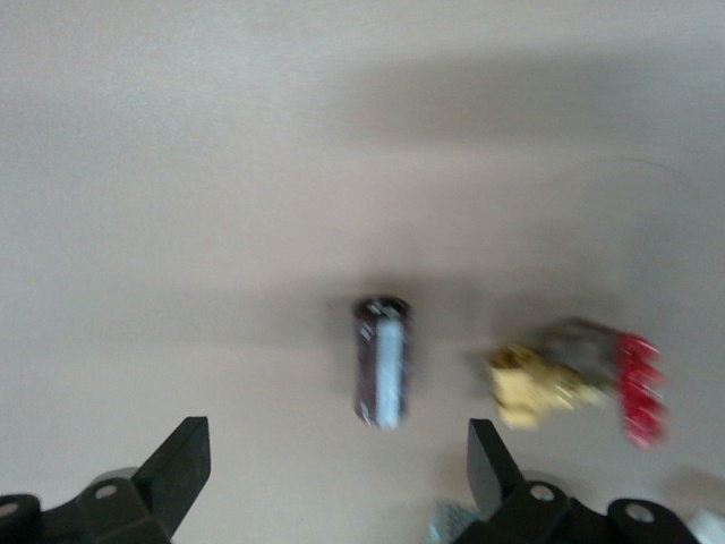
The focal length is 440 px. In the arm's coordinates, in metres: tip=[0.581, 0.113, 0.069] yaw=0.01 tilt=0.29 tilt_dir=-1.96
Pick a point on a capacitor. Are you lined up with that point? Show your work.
Capacitor: at (383, 359)
Spot straight below the gripper: (358, 362)
Error right in the image ≈ 0.013 m
Error up in the image ≈ 0.005 m
Image right, in the arm's axes = (cos(yaw), sin(yaw)) = (cos(0.01), sin(0.01)) = (1.000, 0.010)
Image up, in the arm's axes = (-sin(yaw), cos(yaw)) = (-0.010, 1.000)
Move = error right · image right + error up · image up = 0.013 · (1.000, 0.010) + 0.005 · (-0.010, 1.000) = (0.013, 0.005) m
Target = tip + move = (0.581, 0.113) + (0.013, 0.005) = (0.594, 0.118) m
Distance to move = √(0.013² + 0.005²) = 0.014 m
Lined up (within 0.02 m)? 0.014 < 0.02, so yes
